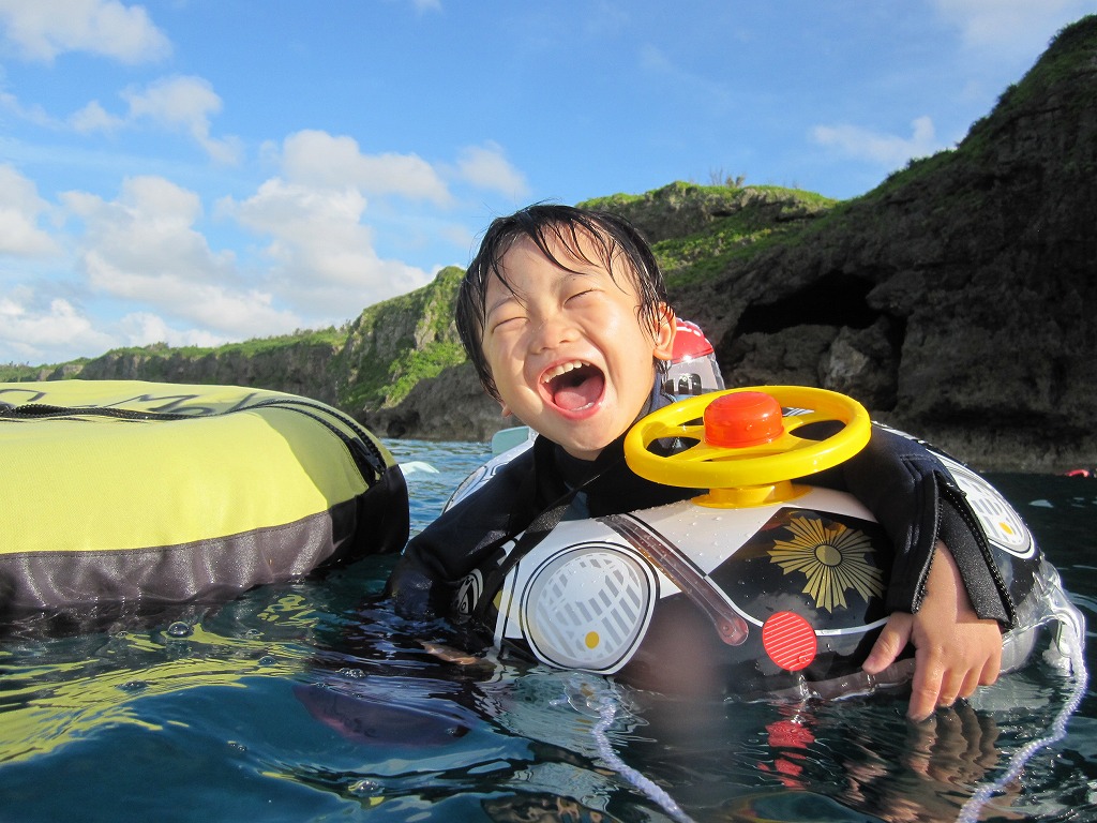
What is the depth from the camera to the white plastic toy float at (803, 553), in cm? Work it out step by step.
Opposite edges: (476, 620), (1079, 636)
Real span across the line of sight ≈ 37.1 cm
Span in the image = √((1079 - 476)² + (636 - 620)²) = 603 px
Focal length ≈ 760 px
Distance from the camera = focal length · real span / span in the image = 760 · 37.1 / 603 = 46.8 cm
